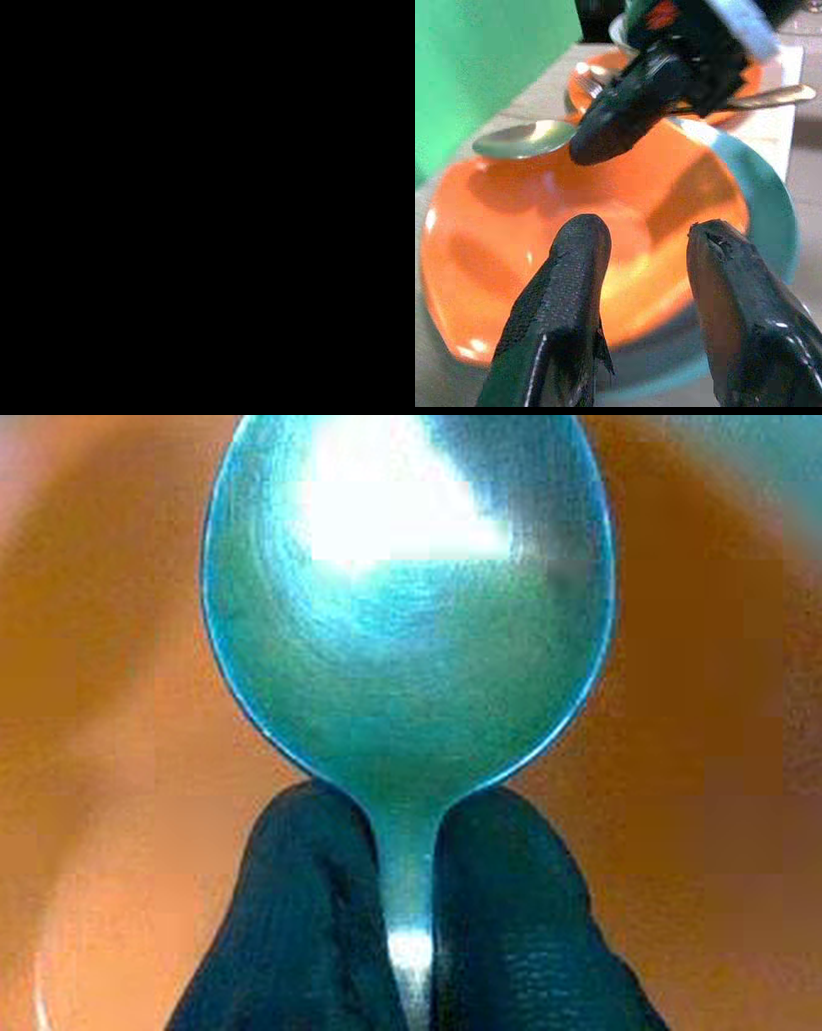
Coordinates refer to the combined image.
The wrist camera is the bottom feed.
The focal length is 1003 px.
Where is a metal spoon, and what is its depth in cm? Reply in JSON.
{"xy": [406, 533], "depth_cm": 11.6}
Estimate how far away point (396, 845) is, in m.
0.102
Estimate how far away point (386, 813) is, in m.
0.107
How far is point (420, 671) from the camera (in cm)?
11.5
